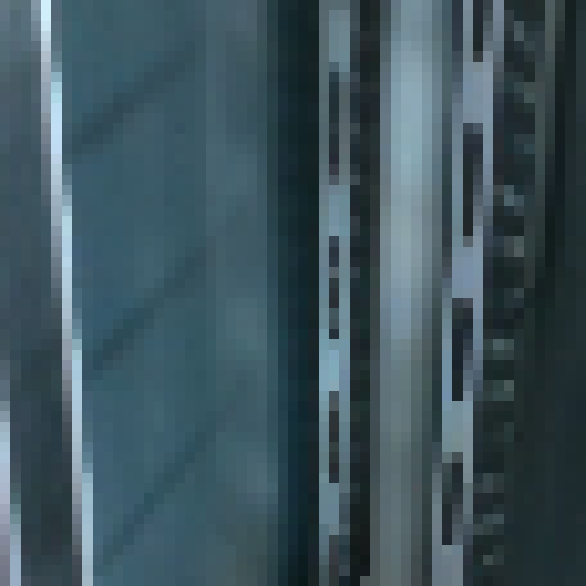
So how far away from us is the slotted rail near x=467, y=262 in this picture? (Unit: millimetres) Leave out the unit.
222
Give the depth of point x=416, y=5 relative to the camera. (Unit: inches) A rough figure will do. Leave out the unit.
8
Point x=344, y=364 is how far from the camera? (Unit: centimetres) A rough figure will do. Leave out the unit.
23
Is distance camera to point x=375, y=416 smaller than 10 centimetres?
no
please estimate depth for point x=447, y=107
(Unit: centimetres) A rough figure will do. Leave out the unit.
22
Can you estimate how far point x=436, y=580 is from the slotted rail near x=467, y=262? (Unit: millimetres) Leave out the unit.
46
